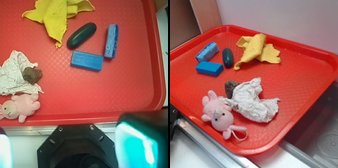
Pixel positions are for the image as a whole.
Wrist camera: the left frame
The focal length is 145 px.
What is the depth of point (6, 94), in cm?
28.7
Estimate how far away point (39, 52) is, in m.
0.297
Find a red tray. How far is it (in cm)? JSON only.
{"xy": [128, 85], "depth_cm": 29.5}
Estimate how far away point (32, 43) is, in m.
0.299
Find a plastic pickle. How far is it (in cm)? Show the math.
Location: (82, 35)
Edges: (67, 46), (95, 24)
Span in pixels = sqrt((95 - 67)^2 + (46 - 24)^2) = 36 px
Actual span: about 7.2 cm
Depth = focal length * actual span / span in pixels = 145 * 7.2 / 36 = 29.0 cm
